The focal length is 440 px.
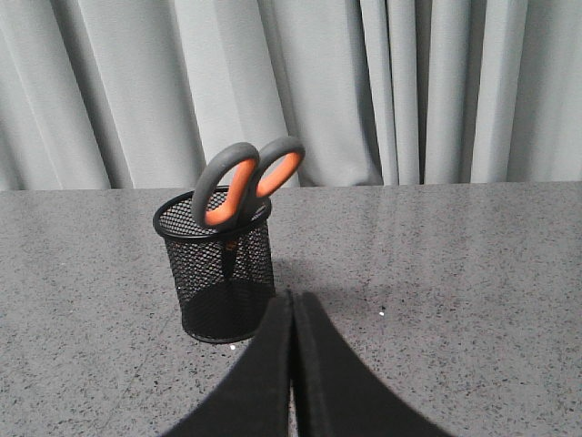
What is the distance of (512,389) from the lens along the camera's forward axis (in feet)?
0.92

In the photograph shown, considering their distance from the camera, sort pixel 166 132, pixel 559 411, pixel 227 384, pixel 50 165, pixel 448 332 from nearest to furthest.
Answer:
pixel 227 384 → pixel 559 411 → pixel 448 332 → pixel 166 132 → pixel 50 165

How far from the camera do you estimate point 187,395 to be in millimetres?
299

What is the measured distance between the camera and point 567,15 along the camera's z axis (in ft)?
1.64

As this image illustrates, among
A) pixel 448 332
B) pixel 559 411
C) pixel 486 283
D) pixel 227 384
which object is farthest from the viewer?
pixel 486 283

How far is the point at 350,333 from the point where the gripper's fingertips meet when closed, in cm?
23.4

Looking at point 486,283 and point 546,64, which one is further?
point 546,64

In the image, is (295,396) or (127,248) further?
(127,248)

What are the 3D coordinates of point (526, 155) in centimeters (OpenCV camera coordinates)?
(30.2, -7.0, 58.5)

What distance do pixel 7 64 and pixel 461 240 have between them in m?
0.65

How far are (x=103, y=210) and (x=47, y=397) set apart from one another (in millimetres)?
318

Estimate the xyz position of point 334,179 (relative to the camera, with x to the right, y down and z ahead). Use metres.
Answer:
(0.057, -0.042, 0.642)

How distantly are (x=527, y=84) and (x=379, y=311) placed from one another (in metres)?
0.37

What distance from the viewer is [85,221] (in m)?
0.56

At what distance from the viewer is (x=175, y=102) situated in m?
0.62

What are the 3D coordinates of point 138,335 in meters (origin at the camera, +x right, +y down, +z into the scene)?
(-0.125, 0.101, 0.358)

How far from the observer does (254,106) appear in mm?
569

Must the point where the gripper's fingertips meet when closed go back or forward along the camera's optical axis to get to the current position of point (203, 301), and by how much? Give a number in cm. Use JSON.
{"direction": "forward", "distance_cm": 21.3}

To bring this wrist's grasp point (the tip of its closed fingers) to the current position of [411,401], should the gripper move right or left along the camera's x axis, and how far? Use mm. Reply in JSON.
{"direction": "right", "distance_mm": 72}

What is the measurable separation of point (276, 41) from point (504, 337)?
43.3 centimetres

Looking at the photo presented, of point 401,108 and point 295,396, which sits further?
point 401,108

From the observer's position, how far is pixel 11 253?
0.50 m

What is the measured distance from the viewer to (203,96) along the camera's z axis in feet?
1.91

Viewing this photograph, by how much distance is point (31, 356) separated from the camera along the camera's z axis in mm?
347

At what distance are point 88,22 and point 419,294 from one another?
0.50m

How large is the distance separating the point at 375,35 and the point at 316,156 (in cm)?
17.8

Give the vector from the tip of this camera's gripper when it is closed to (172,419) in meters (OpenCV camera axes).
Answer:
(-0.078, 0.101, 0.166)
